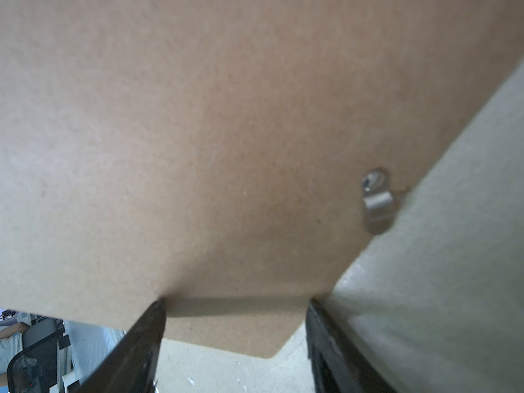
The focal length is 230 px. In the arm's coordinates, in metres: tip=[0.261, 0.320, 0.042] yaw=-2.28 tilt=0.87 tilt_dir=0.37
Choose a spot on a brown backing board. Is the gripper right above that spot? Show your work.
Brown backing board: pixel (159, 123)
Where the gripper would land: (237, 314)
Error right in the picture ≈ 0.007 m (as if seen from straight overhead; perspective puts the point's pixel left of the landing spot)
Error up in the picture ≈ 0.068 m
Picture right, in the arm's axes = (cos(yaw), sin(yaw)) = (cos(-2.28), sin(-2.28)) = (-0.651, -0.759)
Picture up, in the arm's axes = (-sin(yaw), cos(yaw)) = (0.759, -0.651)
Move = error right * picture right + error up * picture up = 0.007 * (-0.651, -0.759) + 0.068 * (0.759, -0.651) = (0.047, -0.050) m
New position = tip + move = (0.261, 0.320) + (0.047, -0.050) = (0.308, 0.270) m
Distance to move = sqrt(0.047^2 + (-0.050)^2) = 0.069 m
Lined up (within 0.02 m)? 0.069 >= 0.02, so no
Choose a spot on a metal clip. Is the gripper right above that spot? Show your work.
Metal clip: pixel (377, 201)
Where the gripper would land: (237, 314)
Error right in the picture ≈ 0.045 m
Error up in the picture ≈ 0.048 m
Picture right, in the arm's axes = (cos(yaw), sin(yaw)) = (cos(-2.28), sin(-2.28)) = (-0.651, -0.759)
Picture up, in the arm's axes = (-sin(yaw), cos(yaw)) = (0.759, -0.651)
Move = error right * picture right + error up * picture up = 0.045 * (-0.651, -0.759) + 0.048 * (0.759, -0.651) = (0.007, -0.065) m
New position = tip + move = (0.261, 0.320) + (0.007, -0.065) = (0.268, 0.255) m
Distance to move = sqrt(0.007^2 + (-0.065)^2) = 0.065 m
Lined up (within 0.02 m)? 0.065 >= 0.02, so no
